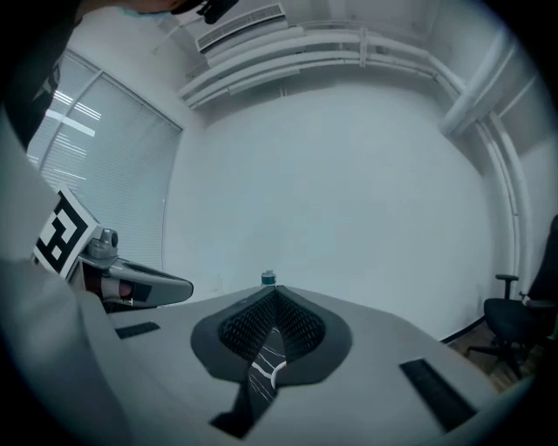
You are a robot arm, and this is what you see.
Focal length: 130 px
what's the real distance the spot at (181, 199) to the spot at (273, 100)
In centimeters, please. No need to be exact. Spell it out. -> one hundred forty-six centimetres
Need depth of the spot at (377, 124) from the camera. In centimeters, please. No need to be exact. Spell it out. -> eighty-three centimetres
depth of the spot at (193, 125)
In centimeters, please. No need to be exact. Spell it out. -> one hundred twenty-five centimetres
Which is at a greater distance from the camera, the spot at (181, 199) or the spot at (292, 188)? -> the spot at (181, 199)
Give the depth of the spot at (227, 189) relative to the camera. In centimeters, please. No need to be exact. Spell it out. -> one hundred fifteen centimetres
